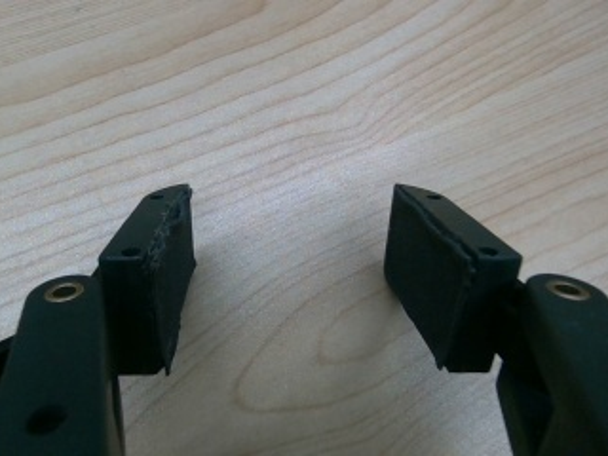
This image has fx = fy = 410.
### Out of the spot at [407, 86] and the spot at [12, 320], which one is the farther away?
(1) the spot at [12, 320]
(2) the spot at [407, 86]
2

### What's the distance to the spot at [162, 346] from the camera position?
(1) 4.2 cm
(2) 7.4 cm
2

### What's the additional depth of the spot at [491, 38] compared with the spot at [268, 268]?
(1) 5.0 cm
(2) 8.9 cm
1

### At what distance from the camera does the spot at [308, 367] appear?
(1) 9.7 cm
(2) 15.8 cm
1

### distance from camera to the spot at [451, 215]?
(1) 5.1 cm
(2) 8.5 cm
2

